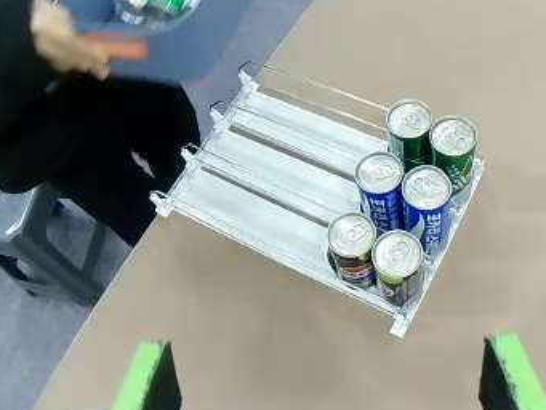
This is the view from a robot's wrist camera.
How much is the width of the green can @ <453, 136> in cm?

4.6cm.

The blue can @ <380, 172> is how far from the camera in cm?

60.3cm.

How far would I have to move to get from the green can @ <453, 136> to the blue can @ <380, 172> in a straight line in cm?

9.0cm.

What's the depth of the green can @ <453, 136> in this frame in cm?

61.1cm.

